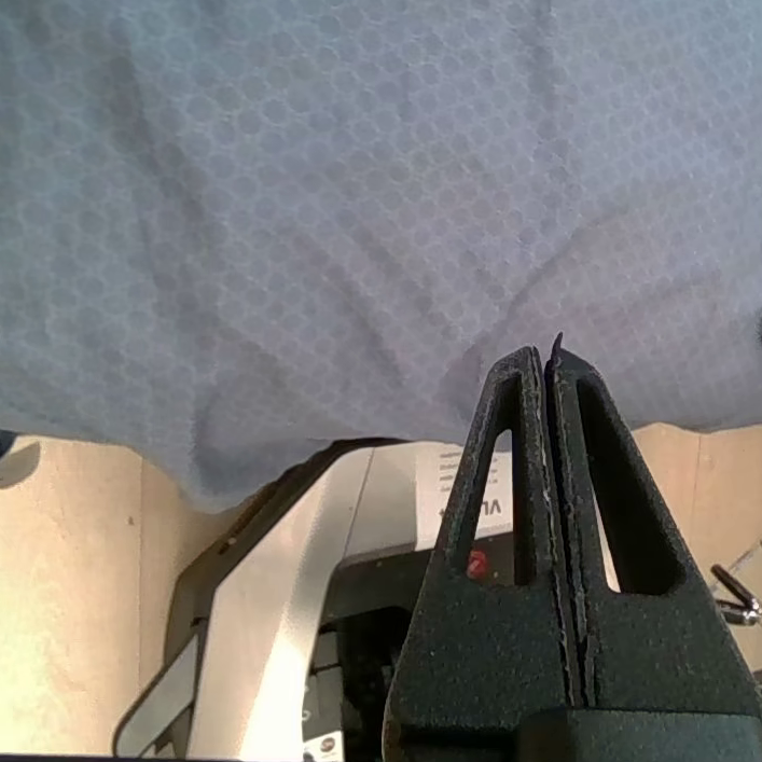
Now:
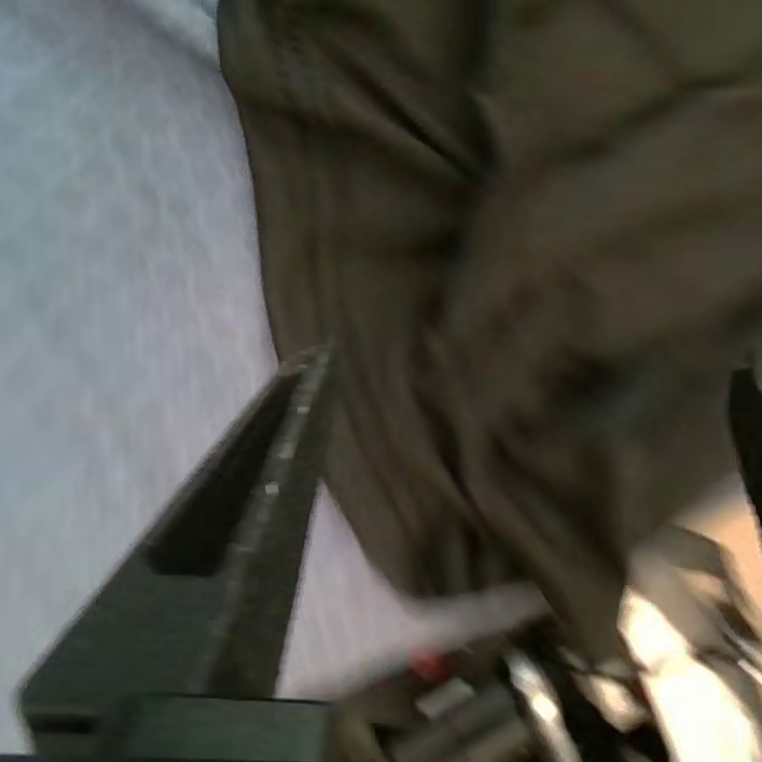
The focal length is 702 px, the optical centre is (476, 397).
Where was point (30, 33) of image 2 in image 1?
out of view
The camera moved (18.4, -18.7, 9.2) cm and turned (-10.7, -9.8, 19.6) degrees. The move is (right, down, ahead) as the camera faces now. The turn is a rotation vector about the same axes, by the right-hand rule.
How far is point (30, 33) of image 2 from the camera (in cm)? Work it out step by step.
In image 1: out of view, so can't triangulate
Estimated depth ≈ 14.9 cm
